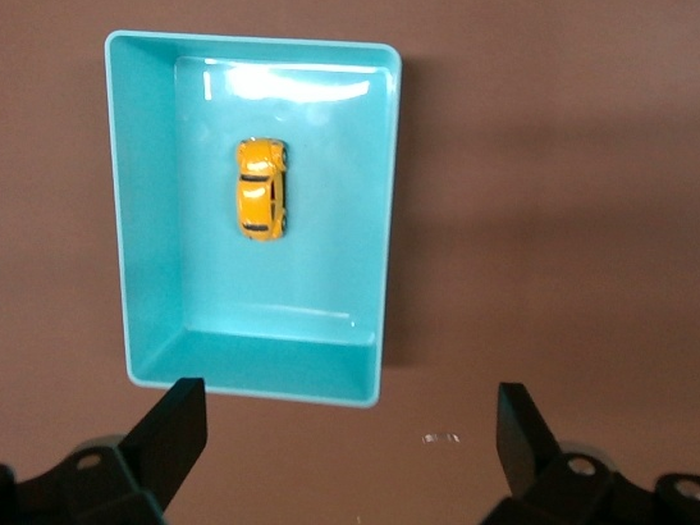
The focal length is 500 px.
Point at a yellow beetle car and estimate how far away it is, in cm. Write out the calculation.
Pixel: (261, 156)
Edge pixels: (261, 138), (261, 240)
Size in the image = 240 - 138 = 102 px
Real size ≈ 10.1 cm
Depth = focal length × real size / size in the image = 500 × 10.1 / 102 = 49.5 cm
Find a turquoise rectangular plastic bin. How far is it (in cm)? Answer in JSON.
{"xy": [273, 319], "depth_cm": 55.7}
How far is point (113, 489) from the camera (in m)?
0.097
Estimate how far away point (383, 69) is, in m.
0.486
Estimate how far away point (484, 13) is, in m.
0.472
